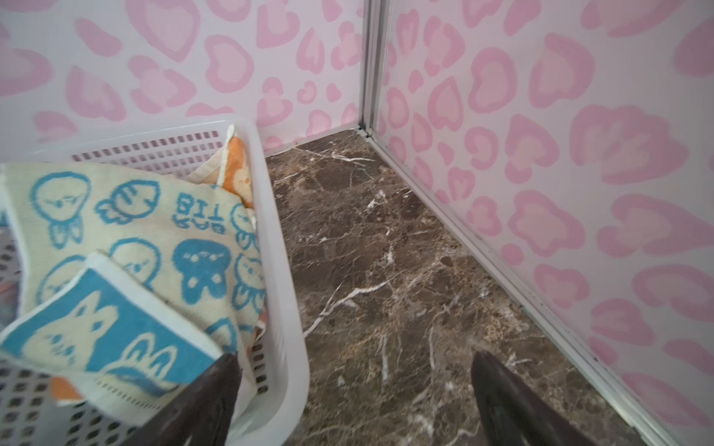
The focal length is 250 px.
Report the depth value at point (541, 272). The depth is 35.4 centimetres.
Report the point-to-point distance between point (626, 253) and point (461, 418). Best guess: 23.8 centimetres.
For this image, determine the depth of point (615, 397). 27.0 centimetres from the camera.
depth of point (523, 341) I'd say 28.6 centimetres.
What's the depth of point (392, 325) in this frame? It's 28.9 centimetres away.
For point (495, 289) and point (461, 418), whose distance to the camera is larger? I think point (495, 289).
